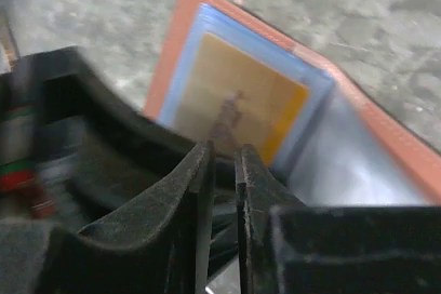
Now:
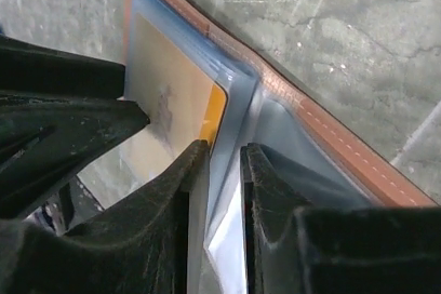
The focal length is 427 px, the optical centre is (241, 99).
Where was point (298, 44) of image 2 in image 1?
[394, 87]
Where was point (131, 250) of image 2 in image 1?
on the gripper
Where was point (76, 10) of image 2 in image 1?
[133, 10]
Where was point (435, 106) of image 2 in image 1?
out of view
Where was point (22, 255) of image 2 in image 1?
on the gripper
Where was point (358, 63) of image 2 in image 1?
out of view
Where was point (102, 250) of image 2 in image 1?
on the gripper
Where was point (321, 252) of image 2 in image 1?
on the gripper
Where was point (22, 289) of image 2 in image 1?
on the gripper
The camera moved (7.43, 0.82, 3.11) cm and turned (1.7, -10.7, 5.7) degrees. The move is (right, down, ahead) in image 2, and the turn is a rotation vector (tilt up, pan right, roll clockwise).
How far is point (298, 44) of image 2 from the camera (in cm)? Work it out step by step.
In image 1: (394, 87)
Lens distortion: small
Without the rotation = (394, 87) rotated by (-1.7, 10.7, -5.7) degrees = (490, 78)
Parallax in x = 490 - 298 = 192 px
Pixels from centre = 490 - 241 = 249 px
Depth = (focal length · move right - pixels from centre · move ahead) / parallax = (427 · 7.43 - 249 · 3.11) / 192 = (3172.61 - 774.39) / 192 = 2398.22 / 192 = 12.5 cm
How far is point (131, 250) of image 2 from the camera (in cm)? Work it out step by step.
In image 1: it moves with the camera, so can't triangulate
Depth ≈ 5.3 cm
